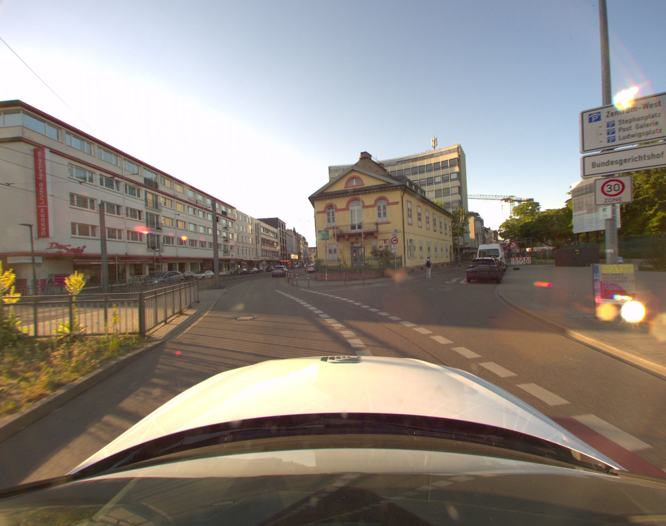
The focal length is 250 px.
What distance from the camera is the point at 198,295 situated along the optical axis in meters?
10.6

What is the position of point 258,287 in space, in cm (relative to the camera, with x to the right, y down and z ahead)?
(-551, 180, 1733)

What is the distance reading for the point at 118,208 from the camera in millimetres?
29464

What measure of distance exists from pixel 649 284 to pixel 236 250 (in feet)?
206

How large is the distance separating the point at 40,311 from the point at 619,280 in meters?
22.2

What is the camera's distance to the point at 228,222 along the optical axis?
5775 cm

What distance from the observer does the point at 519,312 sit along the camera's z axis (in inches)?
261

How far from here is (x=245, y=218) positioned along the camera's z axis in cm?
6731

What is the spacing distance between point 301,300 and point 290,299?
716 millimetres

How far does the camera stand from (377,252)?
26.2 meters

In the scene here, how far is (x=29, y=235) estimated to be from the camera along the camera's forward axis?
67.9 feet

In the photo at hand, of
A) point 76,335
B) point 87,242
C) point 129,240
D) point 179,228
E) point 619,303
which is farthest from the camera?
point 179,228

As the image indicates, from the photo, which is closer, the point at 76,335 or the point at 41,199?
the point at 76,335

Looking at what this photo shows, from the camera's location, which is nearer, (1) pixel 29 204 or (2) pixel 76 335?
(2) pixel 76 335

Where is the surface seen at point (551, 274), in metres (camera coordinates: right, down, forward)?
(14.34, 0.88, 16.75)

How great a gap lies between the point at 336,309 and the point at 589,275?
17.5 m

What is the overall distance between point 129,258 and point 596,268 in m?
46.8

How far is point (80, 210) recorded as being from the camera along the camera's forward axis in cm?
2492

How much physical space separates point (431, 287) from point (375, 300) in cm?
465

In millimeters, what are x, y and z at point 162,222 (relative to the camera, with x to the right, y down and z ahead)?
(-25684, -5662, 36552)

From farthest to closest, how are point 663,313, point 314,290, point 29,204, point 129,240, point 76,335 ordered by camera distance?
1. point 129,240
2. point 29,204
3. point 314,290
4. point 663,313
5. point 76,335

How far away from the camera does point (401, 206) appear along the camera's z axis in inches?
1000

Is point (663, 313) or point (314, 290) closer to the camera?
point (663, 313)
